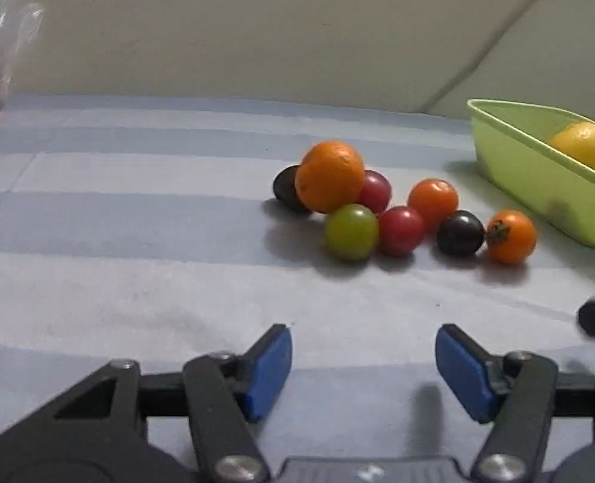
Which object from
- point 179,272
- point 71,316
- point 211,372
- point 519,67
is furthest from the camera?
point 519,67

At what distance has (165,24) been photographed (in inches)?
16.04

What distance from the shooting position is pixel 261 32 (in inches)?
16.76

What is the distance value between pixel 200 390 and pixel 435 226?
181 mm

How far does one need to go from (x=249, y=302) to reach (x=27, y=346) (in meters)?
0.097

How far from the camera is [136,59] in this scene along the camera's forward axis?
423mm

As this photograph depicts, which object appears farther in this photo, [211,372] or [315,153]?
[315,153]

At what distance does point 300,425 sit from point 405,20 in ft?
1.422

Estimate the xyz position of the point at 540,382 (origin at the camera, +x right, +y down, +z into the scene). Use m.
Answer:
(0.051, 0.031, 0.083)

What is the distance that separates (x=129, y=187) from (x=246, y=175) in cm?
7.6

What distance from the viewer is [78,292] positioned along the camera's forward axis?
18.0 cm

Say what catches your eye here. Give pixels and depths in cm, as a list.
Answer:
- light green basket [534, 173]: 26.7 cm
- green tomato [352, 232]: 20.6 cm

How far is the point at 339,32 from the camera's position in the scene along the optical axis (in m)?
0.434

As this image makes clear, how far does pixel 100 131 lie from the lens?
0.335 m

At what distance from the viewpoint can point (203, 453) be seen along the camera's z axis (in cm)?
6.9

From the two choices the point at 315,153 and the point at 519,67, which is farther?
the point at 519,67

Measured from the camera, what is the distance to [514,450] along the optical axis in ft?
0.201

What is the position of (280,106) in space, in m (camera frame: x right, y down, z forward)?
(-0.020, -0.136, 0.441)
